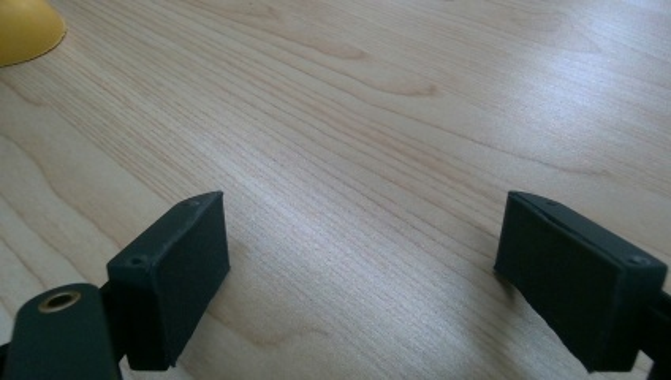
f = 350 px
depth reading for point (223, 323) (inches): 3.7
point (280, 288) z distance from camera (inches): 3.9
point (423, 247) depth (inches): 4.1
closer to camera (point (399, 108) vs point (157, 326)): point (157, 326)
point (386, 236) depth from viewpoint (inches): 4.2
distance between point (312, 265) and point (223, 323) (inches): 1.1
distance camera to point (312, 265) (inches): 4.0
